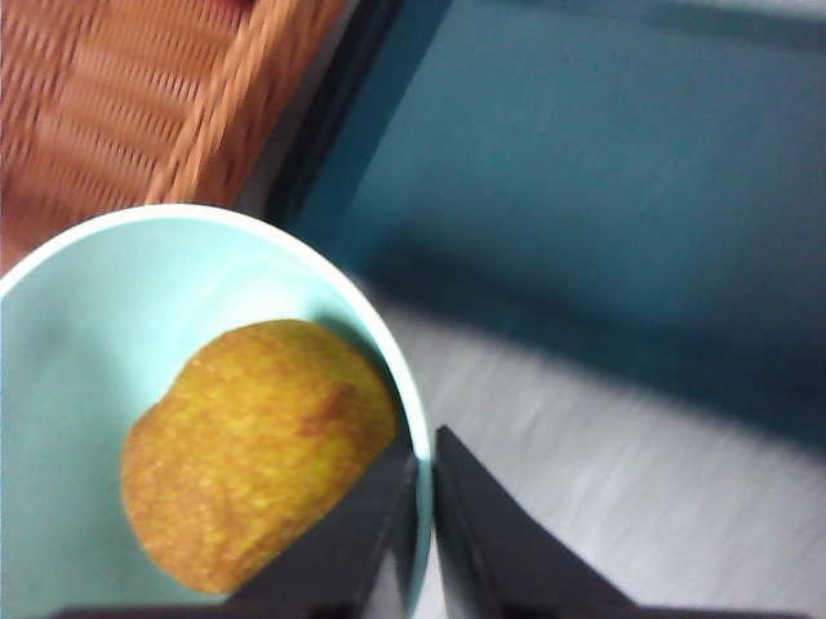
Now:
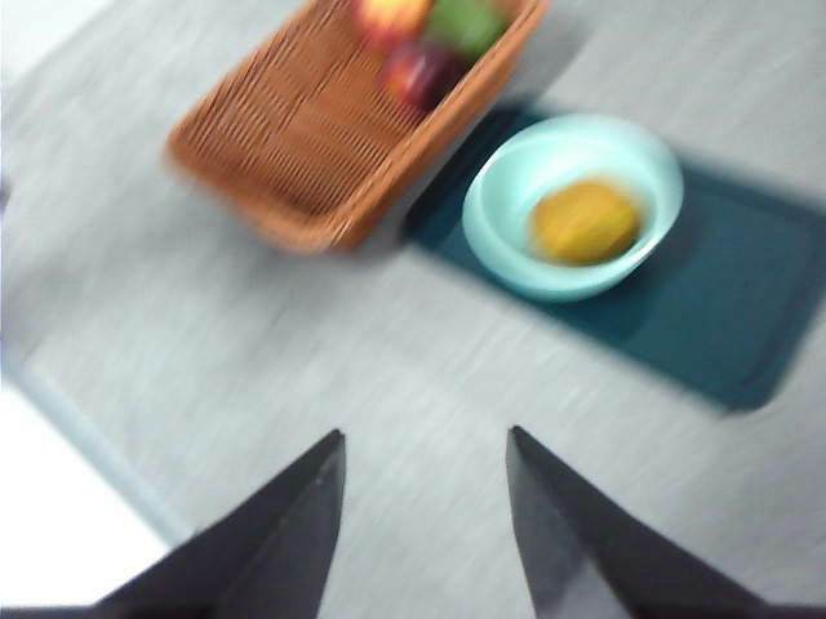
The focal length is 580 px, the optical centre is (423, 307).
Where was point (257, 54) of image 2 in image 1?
out of view
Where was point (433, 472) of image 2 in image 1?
out of view
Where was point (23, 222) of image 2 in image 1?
out of view
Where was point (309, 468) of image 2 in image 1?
on the gripper
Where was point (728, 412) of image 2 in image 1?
out of view
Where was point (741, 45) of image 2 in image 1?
out of view
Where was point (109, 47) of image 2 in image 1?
out of view
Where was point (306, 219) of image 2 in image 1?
hidden
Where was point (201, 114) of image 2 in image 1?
out of view
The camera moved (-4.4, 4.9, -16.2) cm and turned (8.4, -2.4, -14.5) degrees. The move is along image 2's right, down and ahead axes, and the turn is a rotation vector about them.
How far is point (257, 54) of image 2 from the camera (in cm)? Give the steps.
Match in image 1: out of view, so can't triangulate
Estimated depth ≈ 48.1 cm
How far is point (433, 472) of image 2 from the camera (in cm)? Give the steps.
Match in image 1: out of view, so can't triangulate
Estimated depth ≈ 35.4 cm
